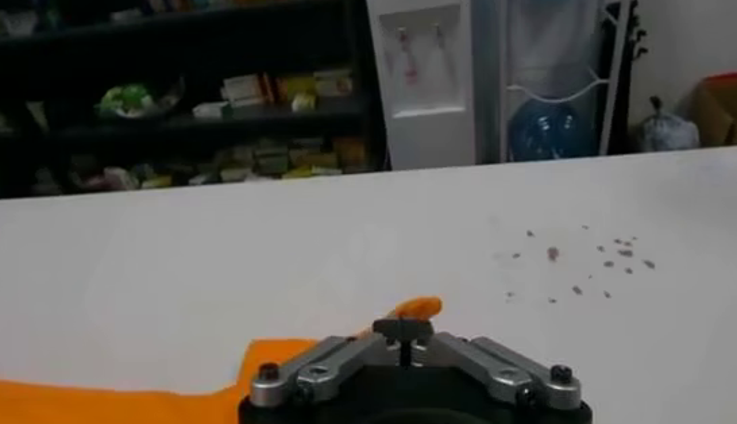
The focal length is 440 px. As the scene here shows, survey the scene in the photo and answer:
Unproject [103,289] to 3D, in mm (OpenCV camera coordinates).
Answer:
(-252, 74, 422)

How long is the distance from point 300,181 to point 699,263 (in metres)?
0.395

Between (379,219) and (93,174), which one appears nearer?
(379,219)

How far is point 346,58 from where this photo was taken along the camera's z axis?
1.755 m

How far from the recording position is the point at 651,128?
1549 millimetres

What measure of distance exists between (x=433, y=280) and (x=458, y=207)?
4.02 inches

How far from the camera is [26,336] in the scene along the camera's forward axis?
38.6cm

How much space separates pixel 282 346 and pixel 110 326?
0.558 ft

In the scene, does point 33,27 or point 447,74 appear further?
point 33,27

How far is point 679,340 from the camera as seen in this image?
27.4cm

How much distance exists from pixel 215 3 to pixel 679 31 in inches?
65.46

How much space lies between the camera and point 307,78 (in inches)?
68.02

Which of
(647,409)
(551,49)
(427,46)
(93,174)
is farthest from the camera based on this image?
(93,174)

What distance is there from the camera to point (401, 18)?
1.303m

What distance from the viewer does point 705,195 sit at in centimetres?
38.4

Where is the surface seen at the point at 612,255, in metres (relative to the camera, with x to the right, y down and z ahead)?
(0.194, 0.035, 0.345)

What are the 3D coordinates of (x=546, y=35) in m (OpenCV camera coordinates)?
(0.652, -0.646, 1.608)

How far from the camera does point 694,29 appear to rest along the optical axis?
1.511 metres

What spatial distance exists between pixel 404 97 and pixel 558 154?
21.71 inches

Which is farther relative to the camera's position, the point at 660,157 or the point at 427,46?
the point at 427,46

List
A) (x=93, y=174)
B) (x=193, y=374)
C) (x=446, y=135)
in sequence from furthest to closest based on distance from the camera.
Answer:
(x=93, y=174)
(x=446, y=135)
(x=193, y=374)

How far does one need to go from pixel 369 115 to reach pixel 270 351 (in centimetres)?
136.7

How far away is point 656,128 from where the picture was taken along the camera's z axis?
5.024ft
